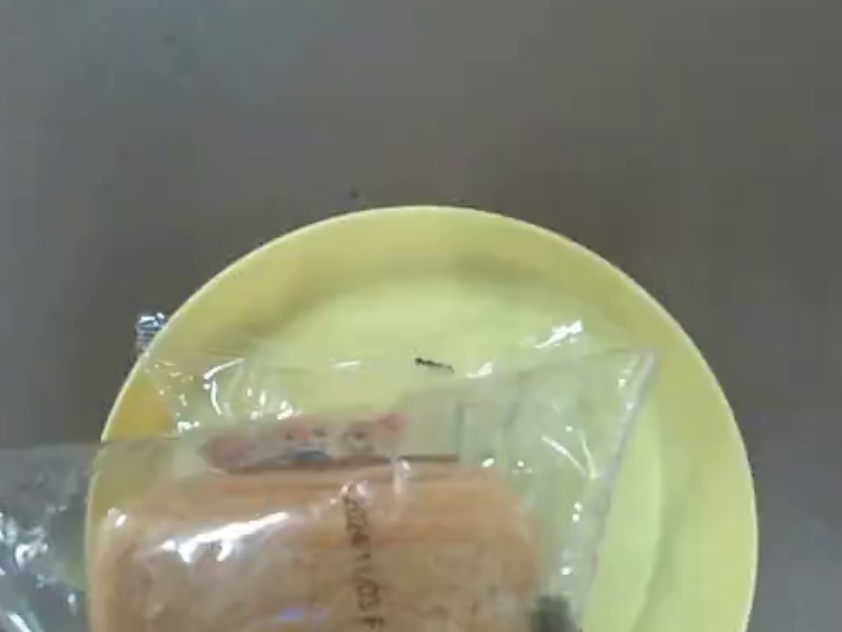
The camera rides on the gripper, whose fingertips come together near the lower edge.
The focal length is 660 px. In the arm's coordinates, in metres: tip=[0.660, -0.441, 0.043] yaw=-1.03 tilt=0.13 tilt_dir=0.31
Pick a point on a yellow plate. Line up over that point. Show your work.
Yellow plate: at (420, 280)
Spot straight below the gripper: (352, 607)
Gap right in the image ≈ 0.019 m
Gap up in the image ≈ 0.083 m
Image right, in the arm's axes = (cos(yaw), sin(yaw)) = (cos(-1.03), sin(-1.03)) = (0.515, -0.857)
Image up, in the arm's axes = (-sin(yaw), cos(yaw)) = (0.857, 0.515)
Move = gap right · image right + gap up · image up = 0.019 · (0.515, -0.857) + 0.083 · (0.857, 0.515) = (0.081, 0.026) m
Target = tip + move = (0.660, -0.441) + (0.081, 0.026) = (0.741, -0.415) m
Length of the move = √(0.081² + 0.026²) = 0.085 m
Already lined up (within 0.02 m)? 0.085 ≥ 0.02, so no
